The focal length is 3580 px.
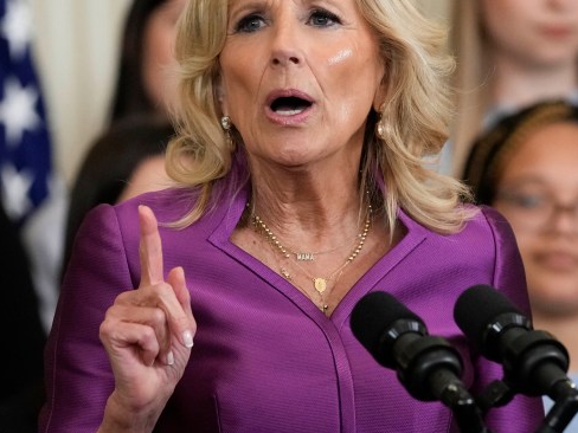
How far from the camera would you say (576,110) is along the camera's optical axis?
7.53 meters

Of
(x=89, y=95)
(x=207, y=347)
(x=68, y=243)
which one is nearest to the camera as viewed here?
(x=207, y=347)

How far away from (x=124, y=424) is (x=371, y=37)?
708mm

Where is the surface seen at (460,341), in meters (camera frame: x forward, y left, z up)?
(4.18, -0.20, -0.15)

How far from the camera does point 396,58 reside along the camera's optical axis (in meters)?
4.34

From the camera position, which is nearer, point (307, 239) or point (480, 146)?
point (307, 239)

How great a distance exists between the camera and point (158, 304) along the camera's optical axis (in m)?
3.74

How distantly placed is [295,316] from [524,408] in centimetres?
37

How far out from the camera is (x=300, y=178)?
4.29 metres

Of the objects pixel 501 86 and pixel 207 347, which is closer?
pixel 207 347

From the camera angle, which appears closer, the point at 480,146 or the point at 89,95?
the point at 480,146

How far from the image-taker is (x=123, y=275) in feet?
13.5

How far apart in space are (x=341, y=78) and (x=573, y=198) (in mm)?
3063

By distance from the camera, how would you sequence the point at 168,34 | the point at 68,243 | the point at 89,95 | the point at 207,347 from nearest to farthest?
the point at 207,347 < the point at 68,243 < the point at 168,34 < the point at 89,95

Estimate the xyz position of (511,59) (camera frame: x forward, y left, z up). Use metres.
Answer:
(8.73, -0.54, 0.38)

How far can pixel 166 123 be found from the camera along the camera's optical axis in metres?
7.27

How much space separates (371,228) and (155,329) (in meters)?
0.69

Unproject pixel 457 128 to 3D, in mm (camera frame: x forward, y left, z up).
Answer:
(8020, -378, 198)

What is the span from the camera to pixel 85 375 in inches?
159

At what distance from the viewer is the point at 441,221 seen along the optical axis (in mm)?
4342

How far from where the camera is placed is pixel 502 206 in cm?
720

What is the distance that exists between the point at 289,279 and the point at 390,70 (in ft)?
1.03

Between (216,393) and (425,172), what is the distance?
0.57 m
